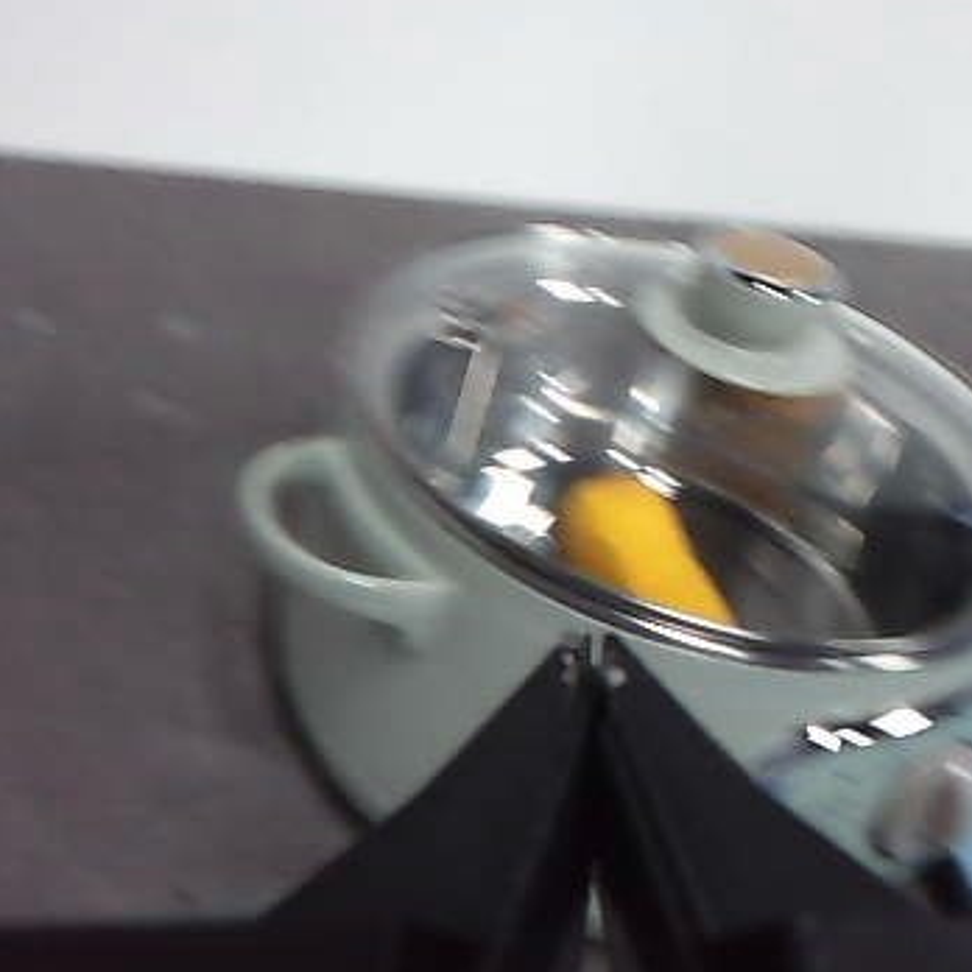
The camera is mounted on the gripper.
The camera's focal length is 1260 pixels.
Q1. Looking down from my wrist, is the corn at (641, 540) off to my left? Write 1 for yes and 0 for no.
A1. 0

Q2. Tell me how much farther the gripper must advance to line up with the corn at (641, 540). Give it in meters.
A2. About 0.266 m, forward only.

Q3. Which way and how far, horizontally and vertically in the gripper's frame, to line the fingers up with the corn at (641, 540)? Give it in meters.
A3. The gripper should go 0.017 m right and 0.113 m down.

